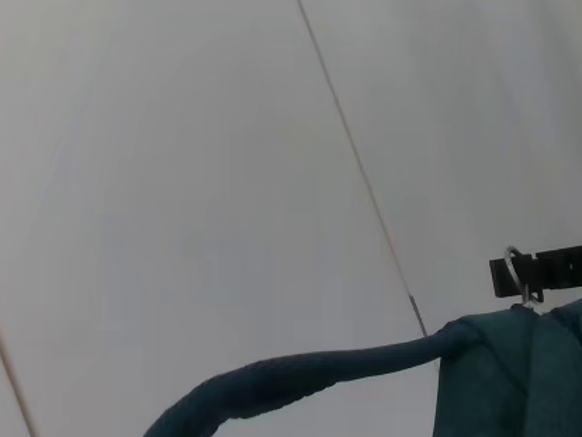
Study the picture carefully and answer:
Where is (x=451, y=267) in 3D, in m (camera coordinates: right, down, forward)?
(0.156, 0.048, 0.824)

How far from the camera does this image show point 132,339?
1.669ft

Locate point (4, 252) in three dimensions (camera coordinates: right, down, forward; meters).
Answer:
(-0.150, 0.018, 0.460)

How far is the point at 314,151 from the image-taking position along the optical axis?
0.70m

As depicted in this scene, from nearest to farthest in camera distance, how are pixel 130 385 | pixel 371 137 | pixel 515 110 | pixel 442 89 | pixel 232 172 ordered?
pixel 130 385 < pixel 232 172 < pixel 371 137 < pixel 442 89 < pixel 515 110

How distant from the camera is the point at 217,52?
2.096 feet

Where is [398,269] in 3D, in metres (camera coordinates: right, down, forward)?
(0.095, 0.045, 0.750)

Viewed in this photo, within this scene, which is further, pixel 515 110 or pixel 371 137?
pixel 515 110

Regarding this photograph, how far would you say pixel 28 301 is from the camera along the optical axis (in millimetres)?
462

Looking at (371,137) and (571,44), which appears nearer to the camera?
(371,137)

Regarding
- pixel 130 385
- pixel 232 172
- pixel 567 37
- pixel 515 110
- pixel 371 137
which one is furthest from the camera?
pixel 567 37

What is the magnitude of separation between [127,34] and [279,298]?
0.21 meters

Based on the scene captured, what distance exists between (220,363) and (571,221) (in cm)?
67.9

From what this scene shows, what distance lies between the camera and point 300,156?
683 millimetres

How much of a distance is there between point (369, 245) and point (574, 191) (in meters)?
0.51

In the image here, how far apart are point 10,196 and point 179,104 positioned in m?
0.16

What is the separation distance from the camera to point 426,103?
87.6 cm

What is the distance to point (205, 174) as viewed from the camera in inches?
23.37

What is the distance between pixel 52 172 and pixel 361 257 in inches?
11.67

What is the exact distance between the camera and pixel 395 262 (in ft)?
2.46

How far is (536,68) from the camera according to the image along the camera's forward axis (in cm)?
114.7

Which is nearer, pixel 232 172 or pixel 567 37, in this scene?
pixel 232 172

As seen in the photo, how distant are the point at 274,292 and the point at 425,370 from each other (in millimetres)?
193
